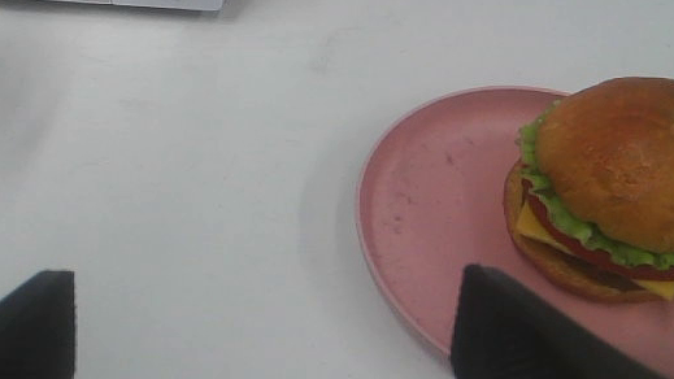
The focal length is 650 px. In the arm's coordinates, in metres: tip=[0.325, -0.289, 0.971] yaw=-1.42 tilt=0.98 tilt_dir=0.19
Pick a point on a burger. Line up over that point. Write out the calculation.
Burger: pixel (604, 191)
Where the gripper would land: below the image
Gap right in the image: about 0.154 m
Gap up in the image: about 0.113 m
Image right, in the arm's axes = (cos(yaw), sin(yaw)) = (cos(-1.42), sin(-1.42)) = (0.150, -0.989)
Image up, in the arm's axes = (-sin(yaw), cos(yaw)) = (0.989, 0.150)
Move = gap right * image right + gap up * image up = 0.154 * (0.150, -0.989) + 0.113 * (0.989, 0.150) = (0.135, -0.135) m
Goal = tip + move = (0.325, -0.289) + (0.135, -0.135) = (0.460, -0.424) m
Length of the move = sqrt(0.135^2 + (-0.135)^2) = 0.191 m
Lined up to begin with (within 0.02 m)? 0.191 >= 0.02, so no
